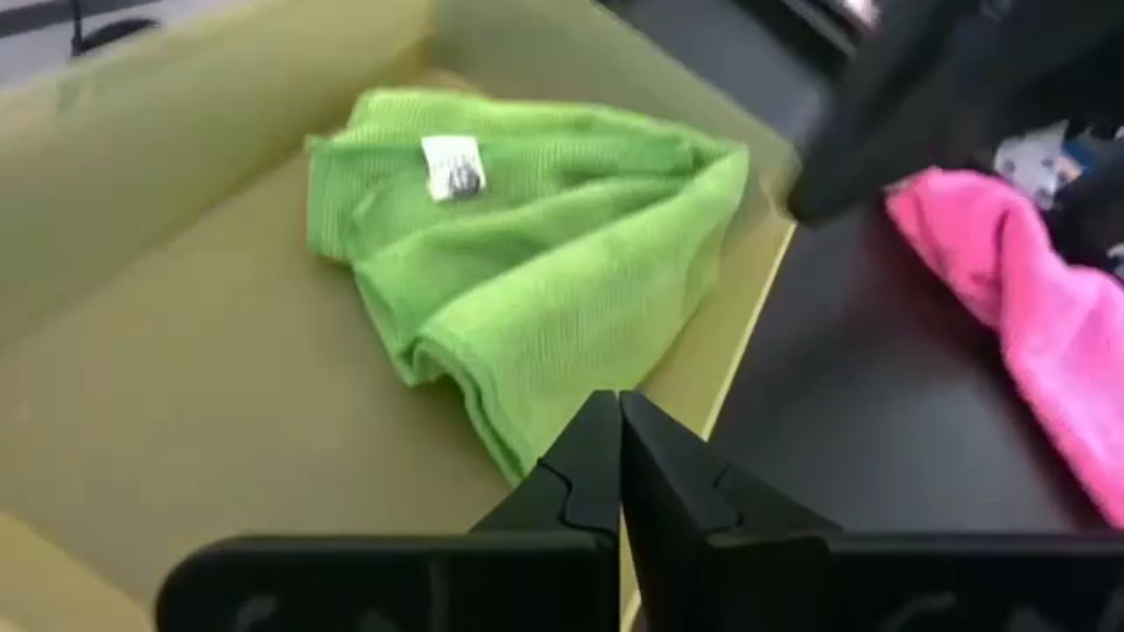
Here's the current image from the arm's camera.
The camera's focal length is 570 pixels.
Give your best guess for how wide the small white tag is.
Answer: 0.8 inches.
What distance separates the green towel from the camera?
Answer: 8.3 inches.
